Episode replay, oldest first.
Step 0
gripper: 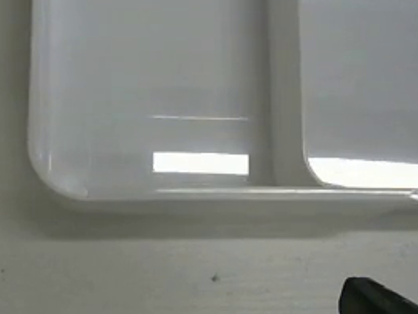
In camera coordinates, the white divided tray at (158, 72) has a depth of 10.0 inches.
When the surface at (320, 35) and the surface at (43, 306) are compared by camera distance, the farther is the surface at (320, 35).
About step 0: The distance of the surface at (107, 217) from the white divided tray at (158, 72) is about 2.4 inches.
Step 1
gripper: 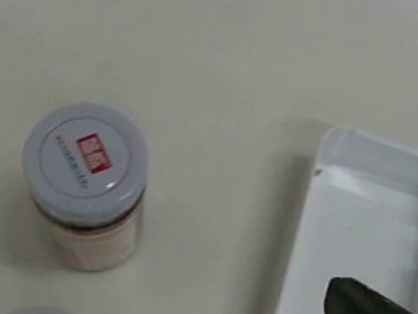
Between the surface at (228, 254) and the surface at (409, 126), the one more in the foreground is the surface at (228, 254).
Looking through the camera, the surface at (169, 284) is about 14.8 inches away.
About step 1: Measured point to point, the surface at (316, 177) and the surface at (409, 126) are 3.3 inches apart.
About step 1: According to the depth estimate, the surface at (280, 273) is 15.3 inches from the camera.
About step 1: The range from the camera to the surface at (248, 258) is 15.4 inches.
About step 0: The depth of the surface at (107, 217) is 9.5 inches.
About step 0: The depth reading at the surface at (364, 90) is 10.5 inches.
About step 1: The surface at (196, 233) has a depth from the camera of 15.5 inches.
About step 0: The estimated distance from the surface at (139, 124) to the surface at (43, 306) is 3.1 inches.
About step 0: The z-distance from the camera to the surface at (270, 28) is 10.5 inches.
